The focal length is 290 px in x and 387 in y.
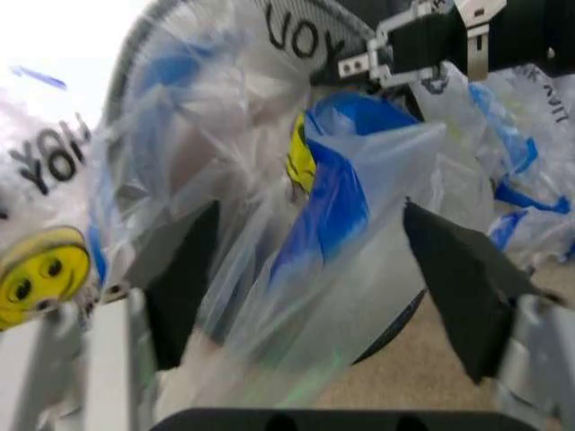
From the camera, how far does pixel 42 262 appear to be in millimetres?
350

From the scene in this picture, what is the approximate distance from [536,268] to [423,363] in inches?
10.10

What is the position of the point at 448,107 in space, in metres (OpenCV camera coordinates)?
(0.353, -0.182, 0.634)

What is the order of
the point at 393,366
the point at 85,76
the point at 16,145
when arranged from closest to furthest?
the point at 16,145
the point at 85,76
the point at 393,366

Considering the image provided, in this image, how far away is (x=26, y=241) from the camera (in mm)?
341

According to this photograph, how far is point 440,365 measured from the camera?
0.50 meters

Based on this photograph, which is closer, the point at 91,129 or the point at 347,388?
the point at 91,129

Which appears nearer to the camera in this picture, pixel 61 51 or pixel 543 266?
pixel 61 51

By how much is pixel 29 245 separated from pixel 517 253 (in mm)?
740

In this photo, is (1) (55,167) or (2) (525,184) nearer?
(1) (55,167)

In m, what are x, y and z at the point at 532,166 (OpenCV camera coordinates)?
(0.498, -0.079, 0.590)

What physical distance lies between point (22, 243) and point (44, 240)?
0.064 feet

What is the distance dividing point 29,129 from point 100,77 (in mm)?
128

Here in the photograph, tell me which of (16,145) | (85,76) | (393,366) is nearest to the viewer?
(16,145)

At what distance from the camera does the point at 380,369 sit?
1.758 ft

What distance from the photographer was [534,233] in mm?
516

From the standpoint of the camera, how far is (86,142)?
36.0cm

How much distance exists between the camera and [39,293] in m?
0.35

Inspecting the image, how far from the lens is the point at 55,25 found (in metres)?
0.39

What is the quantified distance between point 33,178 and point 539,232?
0.77 metres

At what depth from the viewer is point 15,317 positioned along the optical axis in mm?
335

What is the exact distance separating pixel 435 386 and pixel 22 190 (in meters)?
0.61

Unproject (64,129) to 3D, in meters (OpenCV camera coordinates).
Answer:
(-0.268, -0.080, 0.348)
